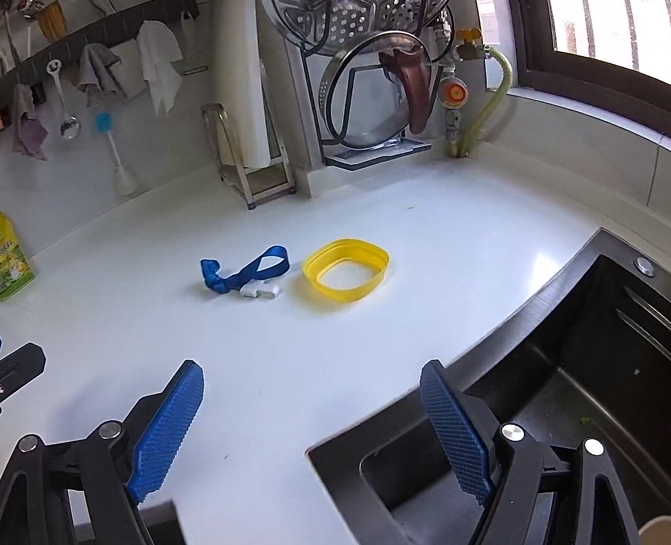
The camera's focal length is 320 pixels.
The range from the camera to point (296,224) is 40.7cm.
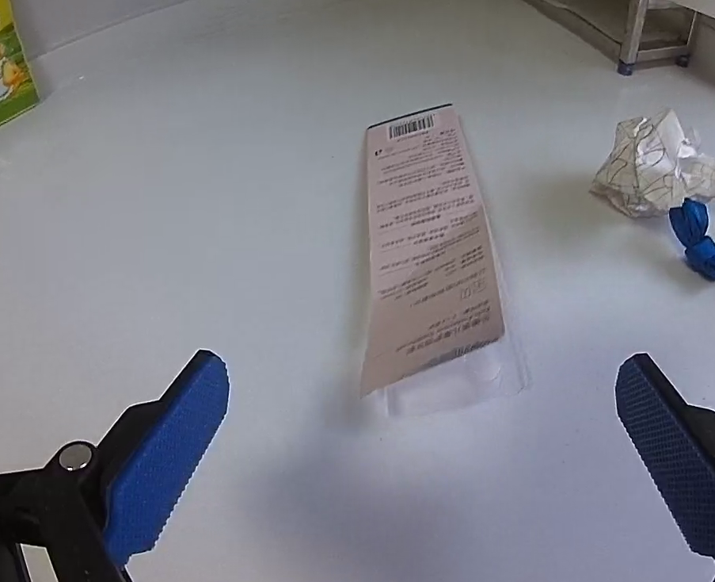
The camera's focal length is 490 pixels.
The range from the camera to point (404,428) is 17.5cm.
